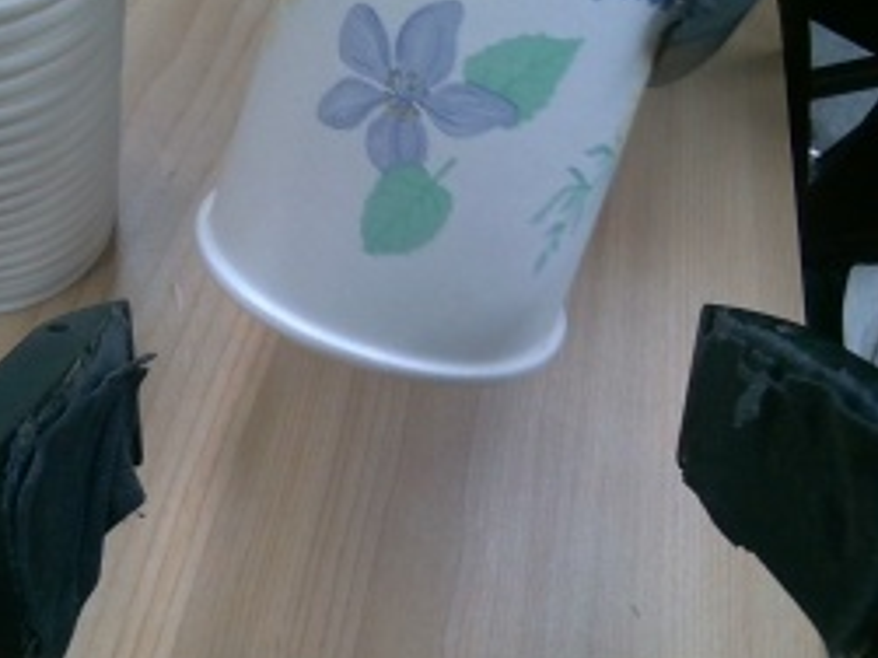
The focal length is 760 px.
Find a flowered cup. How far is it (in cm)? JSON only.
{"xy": [393, 225], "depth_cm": 10.8}
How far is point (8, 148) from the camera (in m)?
0.143
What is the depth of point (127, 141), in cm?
22.6
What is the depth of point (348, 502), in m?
0.195
